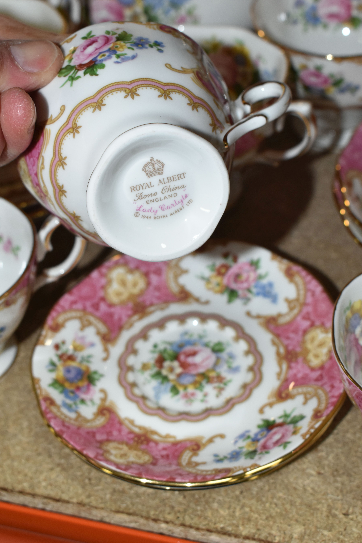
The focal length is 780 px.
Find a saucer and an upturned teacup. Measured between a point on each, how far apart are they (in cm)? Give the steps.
Saucer: at (190, 366), depth ≈ 33.9 cm
Upturned teacup: at (141, 139), depth ≈ 26.5 cm
Offset in the image plane ≈ 8.8 cm
Depth offset = 33.9 − 26.5 = 7.4 cm
Distance = √(offset in the image plane² + depth offset²) = √(8.8² + 7.4²) = 11.5 cm
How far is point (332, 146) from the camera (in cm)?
43.0
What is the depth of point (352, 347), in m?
0.306
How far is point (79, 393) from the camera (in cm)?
32.7
